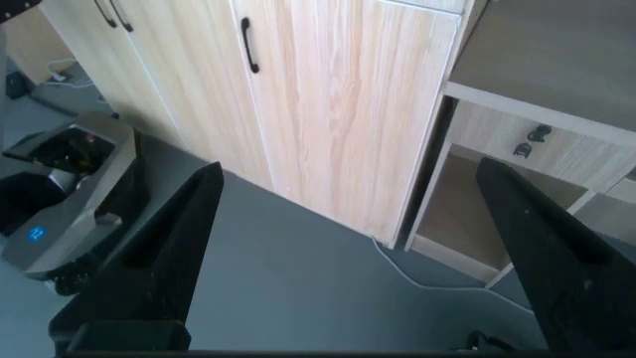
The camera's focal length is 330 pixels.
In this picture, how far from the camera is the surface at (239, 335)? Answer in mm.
975 millimetres

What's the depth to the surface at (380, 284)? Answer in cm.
106.7 centimetres

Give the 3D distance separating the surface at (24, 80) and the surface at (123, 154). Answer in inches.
40.7 inches

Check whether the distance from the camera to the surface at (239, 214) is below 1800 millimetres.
yes

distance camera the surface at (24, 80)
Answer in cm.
163.1 centimetres

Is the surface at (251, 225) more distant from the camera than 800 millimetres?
yes

